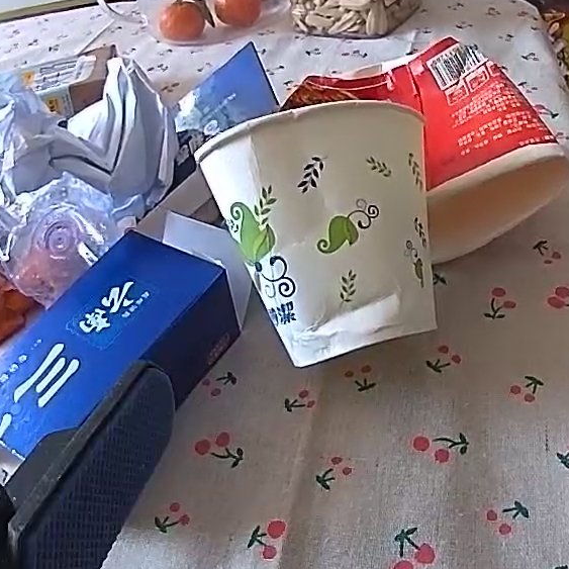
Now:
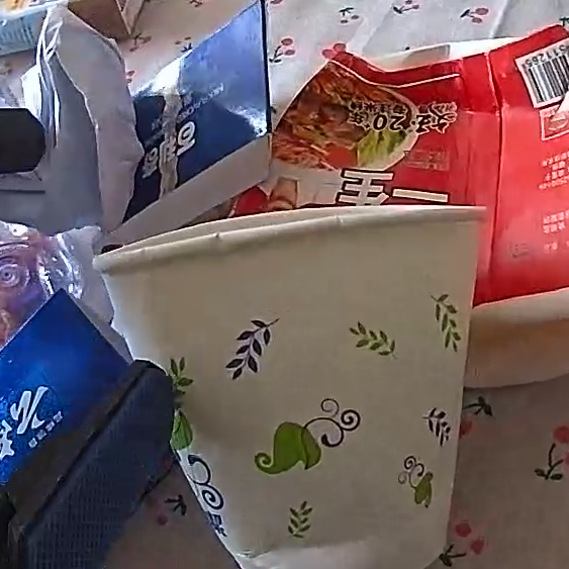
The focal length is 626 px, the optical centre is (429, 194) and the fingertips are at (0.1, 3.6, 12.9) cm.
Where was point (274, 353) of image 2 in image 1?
[325, 176]
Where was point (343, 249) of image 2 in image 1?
[357, 119]
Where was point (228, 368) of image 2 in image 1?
[299, 187]
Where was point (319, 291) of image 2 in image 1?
[346, 143]
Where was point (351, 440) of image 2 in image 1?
[375, 224]
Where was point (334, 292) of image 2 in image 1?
[354, 143]
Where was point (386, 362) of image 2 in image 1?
[388, 181]
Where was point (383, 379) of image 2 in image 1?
[387, 191]
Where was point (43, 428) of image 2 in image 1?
[134, 304]
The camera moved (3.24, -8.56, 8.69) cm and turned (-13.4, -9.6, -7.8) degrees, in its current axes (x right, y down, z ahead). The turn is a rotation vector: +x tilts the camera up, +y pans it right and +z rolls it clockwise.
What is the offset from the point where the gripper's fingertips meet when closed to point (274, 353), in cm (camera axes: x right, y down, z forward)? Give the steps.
In image 1: (325, 176)
Lens distortion: small
With the camera's turn undone = (325, 176) rotated by (13.4, 9.6, 7.8) degrees = (443, 20)
Disparity in y = 20 - 353 = -333 px
Pixels from centre = 20 - 194 = -174 px
Depth = (focal length · move down - pixels from centre · move ahead) / disparity = (626 · (-8.56) - (-174) · 8.69) / (-333) = (-5358.56 - (-1512.06)) / (-333) = -3846.5 / (-333) = 11.6 cm
Right of the camera ≈ -3.0 cm
Down from the camera ≈ 3.1 cm
From the fingertips = (right, down, depth) - fingertips = (-3.0, 3.1, 11.6) - (0.1, 3.6, 12.9) = (-3.1, -0.5, -1.3) cm
Between the fingers? maybe
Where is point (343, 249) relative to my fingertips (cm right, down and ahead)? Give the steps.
In image 1: (357, 119)
Lens distortion: small
With the camera's turn undone = (357, 119) rotated by (13.4, 9.6, 7.8) degrees = (483, -38)
Disparity in y = -38 - 249 = -287 px
Pixels from centre = -38 - 194 = -232 px
Depth = (focal length · move down - pixels from centre · move ahead) / disparity = (626 · (-8.56) - (-232) · 8.69) / (-287) = (-5358.56 - (-2016.08)) / (-287) = -3342.48 / (-287) = 11.6 cm
Right of the camera = (x - centre x) · depth / focal length = (343 - 429) · 11.6 / 626 = -1.6 cm
Down from the camera = (y - centre y) · depth / focal length = (249 - 194) · 11.6 / 626 = 1.0 cm
From the fingertips = (right, down, depth) - fingertips = (-1.6, 1.0, 11.6) - (0.1, 3.6, 12.9) = (-1.7, -2.6, -1.3) cm
Between the fingers? no
